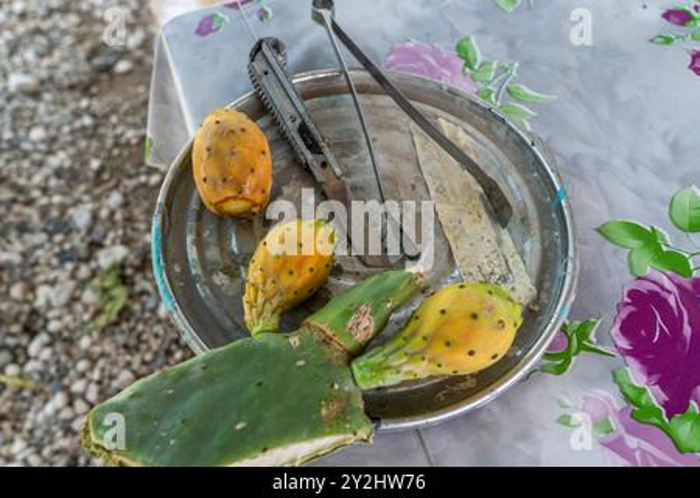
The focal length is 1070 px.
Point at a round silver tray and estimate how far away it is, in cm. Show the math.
Location: (231, 245)
Opposite edges: (153, 229), (570, 235)
Size in the image = sqrt((570 - 153)^2 + (235 - 229)^2) = 417 px
Physical size ≈ 27.2 cm
Distance from the camera = focal length * physical size / size in the image = 1070 * 27.2 / 417 = 69.8 cm
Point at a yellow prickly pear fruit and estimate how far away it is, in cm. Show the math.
Location: (445, 336)
Opposite edges: (355, 378), (518, 304)
Size in the image = sqrt((518 - 355)^2 + (378 - 304)^2) = 179 px
Physical size ≈ 10.0 cm
Distance from the camera = focal length * physical size / size in the image = 1070 * 10.0 / 179 = 59.8 cm
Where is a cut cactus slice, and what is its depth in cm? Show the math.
Location: (254, 392)
Opposite edges: (98, 455), (419, 287)
Size in the image = sqrt((419 - 98)^2 + (455 - 287)^2) = 362 px
Physical size ≈ 19.2 cm
Distance from the camera = focal length * physical size / size in the image = 1070 * 19.2 / 362 = 56.8 cm
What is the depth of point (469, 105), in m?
0.748
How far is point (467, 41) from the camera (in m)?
0.832
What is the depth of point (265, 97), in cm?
73.1
